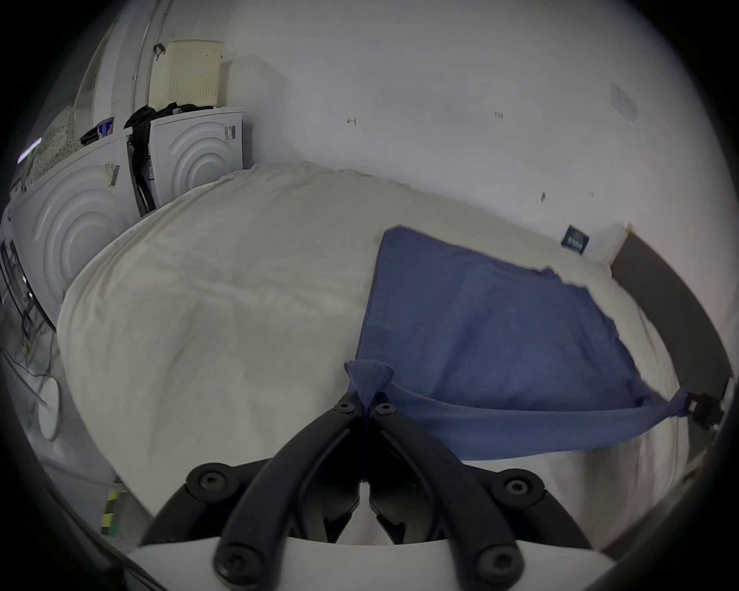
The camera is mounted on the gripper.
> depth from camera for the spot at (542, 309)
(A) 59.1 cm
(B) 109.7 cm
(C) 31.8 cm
C
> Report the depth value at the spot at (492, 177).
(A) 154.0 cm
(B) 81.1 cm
B
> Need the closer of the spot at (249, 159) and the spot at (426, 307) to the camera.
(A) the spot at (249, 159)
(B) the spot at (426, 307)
B
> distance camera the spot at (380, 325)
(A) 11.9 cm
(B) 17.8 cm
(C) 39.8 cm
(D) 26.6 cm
D
